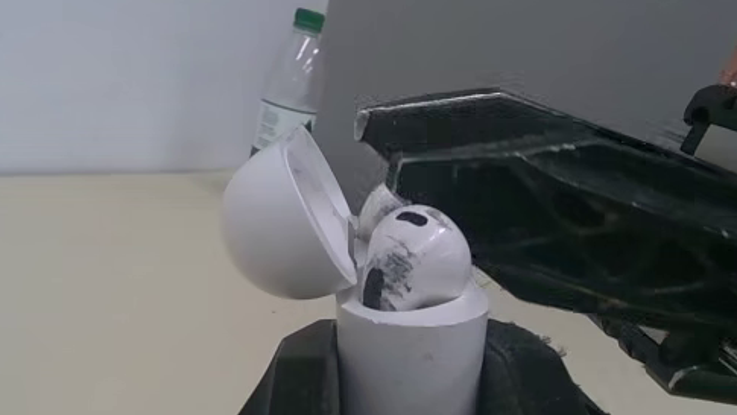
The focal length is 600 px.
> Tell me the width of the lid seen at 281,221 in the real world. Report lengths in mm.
18 millimetres
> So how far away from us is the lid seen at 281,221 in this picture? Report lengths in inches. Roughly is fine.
3 inches
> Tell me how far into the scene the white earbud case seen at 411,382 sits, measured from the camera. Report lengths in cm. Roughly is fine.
7 centimetres
